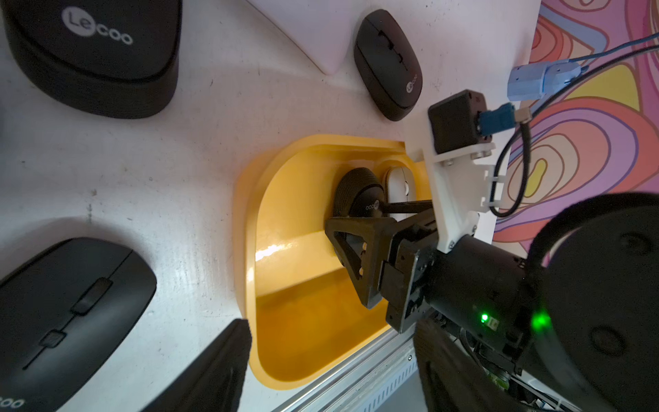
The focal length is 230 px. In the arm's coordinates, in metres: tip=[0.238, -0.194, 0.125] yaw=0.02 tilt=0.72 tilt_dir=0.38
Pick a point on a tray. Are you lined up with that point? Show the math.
Tray: at (285, 199)
Spot straight below the gripper: (239, 244)
Error right in the image ≈ 0.041 m
Error up in the image ≈ 0.028 m
Image right, in the arm's axes = (cos(yaw), sin(yaw)) = (cos(0.02), sin(0.02)) = (1.000, 0.020)
Image up, in the arm's axes = (-sin(yaw), cos(yaw)) = (-0.020, 1.000)
Move = error right × image right + error up × image up = 0.041 × (1.000, 0.020) + 0.028 × (-0.020, 1.000) = (0.040, 0.029) m
Goal = tip + move = (0.238, -0.194) + (0.040, 0.029) = (0.278, -0.165) m
Distance to move = √(0.040² + 0.029²) = 0.049 m
Lined up (within 0.02 m)? 0.049 ≥ 0.02, so no
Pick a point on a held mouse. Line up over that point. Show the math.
Held mouse: at (357, 195)
Spot straight below the gripper: (239, 244)
Error right in the image ≈ 0.102 m
Error up in the image ≈ 0.028 m
Image right, in the arm's axes = (cos(yaw), sin(yaw)) = (cos(0.02), sin(0.02)) = (1.000, 0.020)
Image up, in the arm's axes = (-sin(yaw), cos(yaw)) = (-0.020, 1.000)
Move = error right × image right + error up × image up = 0.102 × (1.000, 0.020) + 0.028 × (-0.020, 1.000) = (0.101, 0.030) m
Goal = tip + move = (0.238, -0.194) + (0.101, 0.030) = (0.339, -0.164) m
Distance to move = √(0.101² + 0.030²) = 0.105 m
Lined up already (within 0.02 m)? 0.105 ≥ 0.02, so no
